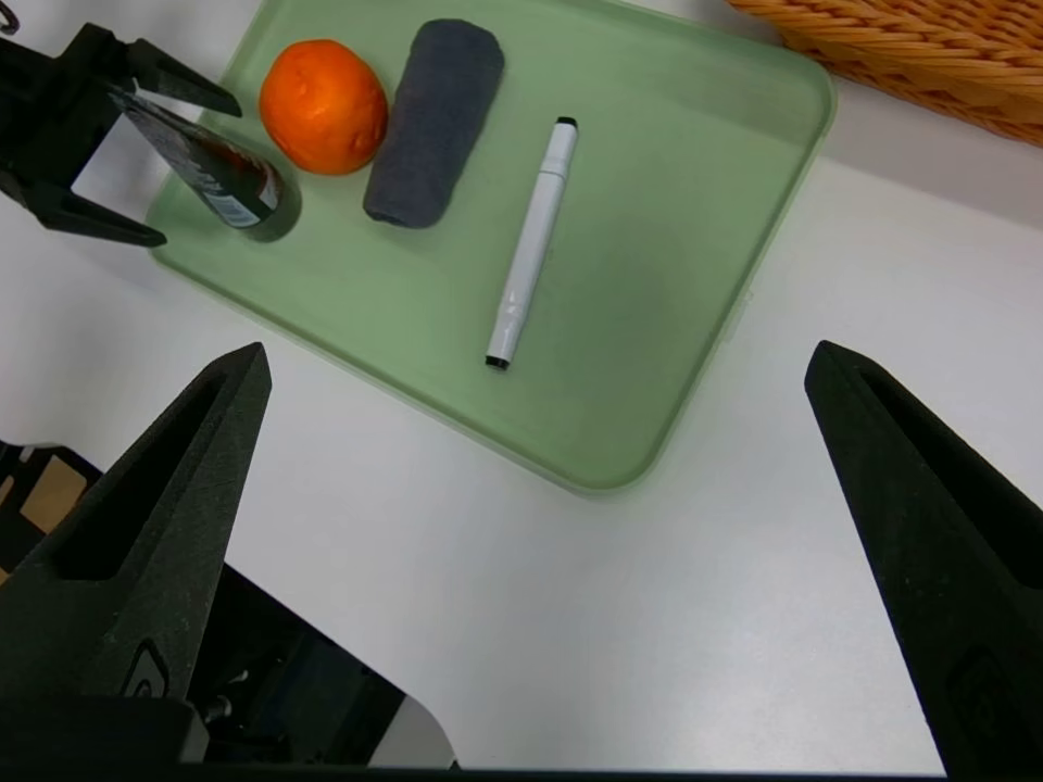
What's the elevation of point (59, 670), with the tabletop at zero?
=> roughly 33.0 cm
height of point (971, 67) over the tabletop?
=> roughly 8.7 cm
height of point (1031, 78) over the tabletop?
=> roughly 8.8 cm
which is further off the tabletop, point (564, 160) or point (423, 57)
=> point (423, 57)
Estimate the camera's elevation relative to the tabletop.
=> roughly 38.7 cm
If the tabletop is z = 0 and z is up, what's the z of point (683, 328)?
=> roughly 0.0 cm
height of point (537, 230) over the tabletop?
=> roughly 1.7 cm
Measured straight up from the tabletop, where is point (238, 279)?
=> roughly 0.0 cm
